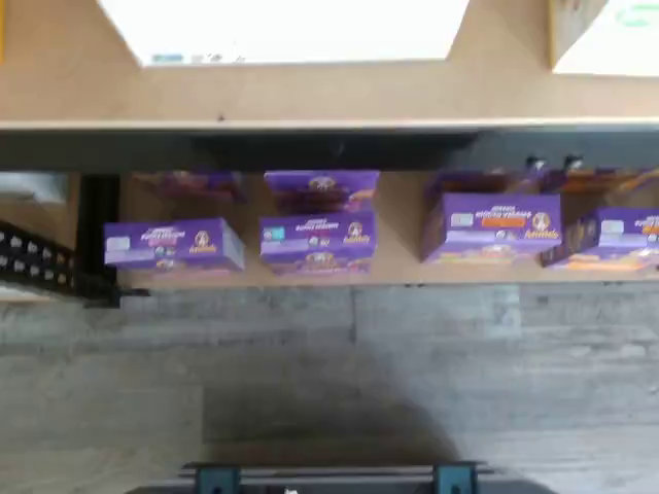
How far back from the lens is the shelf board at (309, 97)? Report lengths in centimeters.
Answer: 29.0 cm
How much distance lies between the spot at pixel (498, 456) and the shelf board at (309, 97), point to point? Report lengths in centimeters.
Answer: 81.3 cm
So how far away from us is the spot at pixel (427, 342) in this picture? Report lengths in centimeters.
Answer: 98.8 cm
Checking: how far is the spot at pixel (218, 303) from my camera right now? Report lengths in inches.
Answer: 39.5 in
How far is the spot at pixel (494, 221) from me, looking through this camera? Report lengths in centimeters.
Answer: 74.0 cm
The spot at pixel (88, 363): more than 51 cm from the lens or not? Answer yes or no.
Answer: Yes
